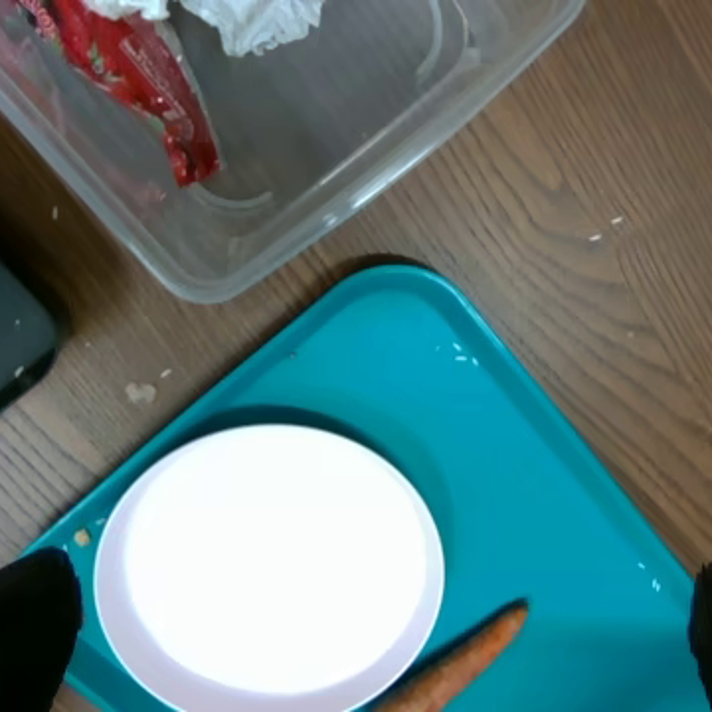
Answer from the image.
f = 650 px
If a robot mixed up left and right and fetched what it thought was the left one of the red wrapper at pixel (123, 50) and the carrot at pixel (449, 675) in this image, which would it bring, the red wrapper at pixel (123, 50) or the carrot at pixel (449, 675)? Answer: the carrot
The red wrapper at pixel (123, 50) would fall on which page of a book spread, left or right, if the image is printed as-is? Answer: left
